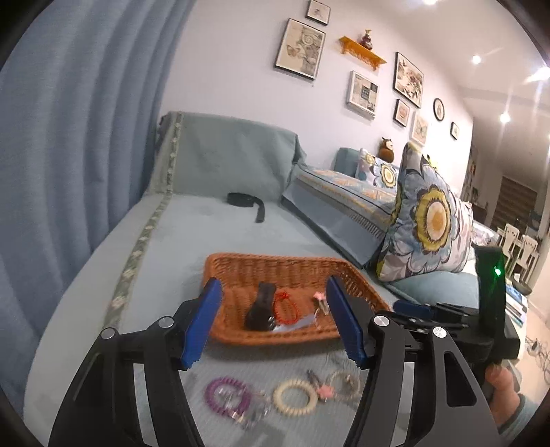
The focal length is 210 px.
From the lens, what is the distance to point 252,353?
0.844 ft

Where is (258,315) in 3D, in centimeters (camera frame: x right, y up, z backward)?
(-2.2, -11.4, -25.9)

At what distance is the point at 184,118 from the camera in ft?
3.150

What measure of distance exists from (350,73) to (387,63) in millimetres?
525

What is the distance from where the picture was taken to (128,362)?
61 mm

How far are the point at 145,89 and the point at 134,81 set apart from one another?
265 millimetres

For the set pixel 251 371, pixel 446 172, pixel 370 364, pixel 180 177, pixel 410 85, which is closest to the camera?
pixel 370 364

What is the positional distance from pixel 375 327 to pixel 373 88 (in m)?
1.888

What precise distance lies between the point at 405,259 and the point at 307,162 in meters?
1.110

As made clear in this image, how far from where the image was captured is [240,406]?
175 mm

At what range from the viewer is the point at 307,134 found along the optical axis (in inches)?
53.46

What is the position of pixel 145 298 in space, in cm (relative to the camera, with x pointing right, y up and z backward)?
(-22.5, -12.2, -30.0)

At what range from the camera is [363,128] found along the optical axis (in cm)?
147.0

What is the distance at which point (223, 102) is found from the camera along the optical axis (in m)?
1.108

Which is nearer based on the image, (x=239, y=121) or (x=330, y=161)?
(x=239, y=121)

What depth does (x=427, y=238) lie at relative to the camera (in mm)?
461

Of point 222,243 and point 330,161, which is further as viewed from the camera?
point 330,161
